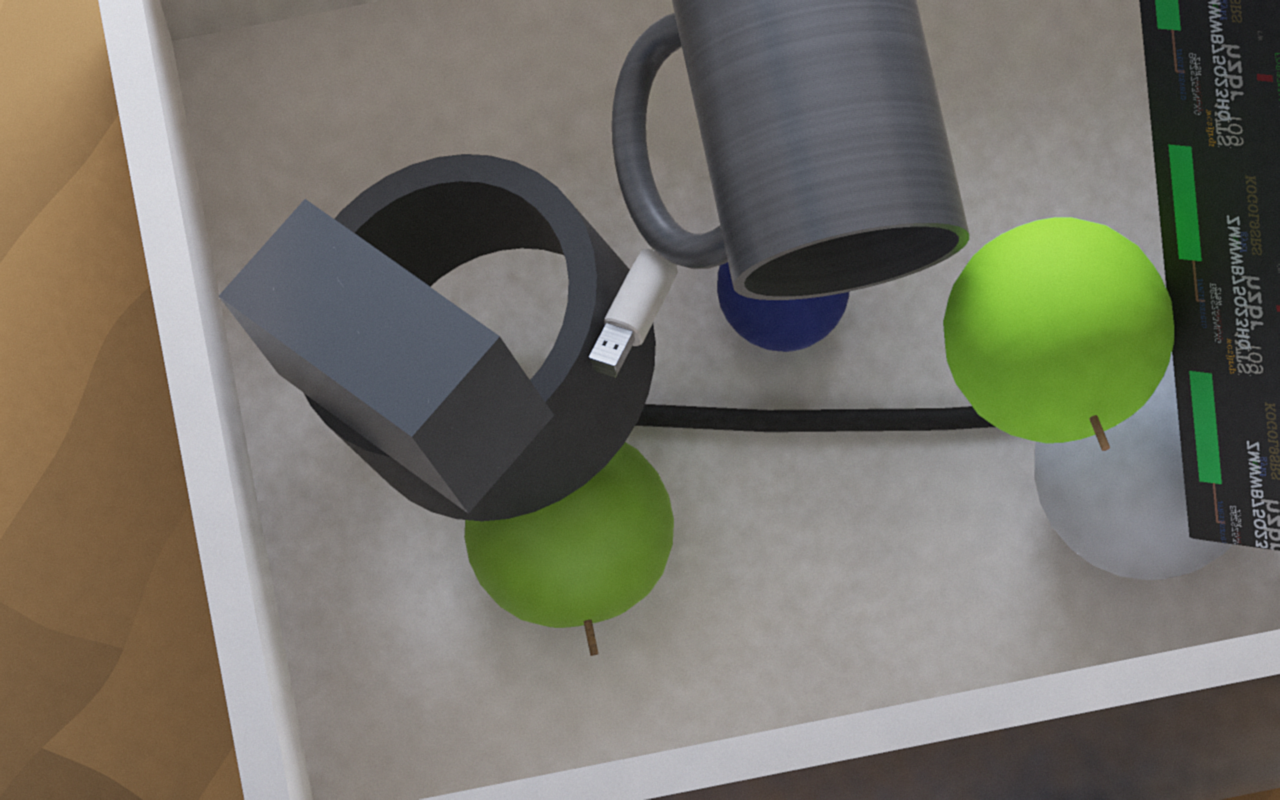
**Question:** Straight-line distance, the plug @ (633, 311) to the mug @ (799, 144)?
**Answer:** 8 centimetres

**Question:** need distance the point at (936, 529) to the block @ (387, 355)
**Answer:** 21 centimetres

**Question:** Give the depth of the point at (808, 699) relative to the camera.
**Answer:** 162 centimetres

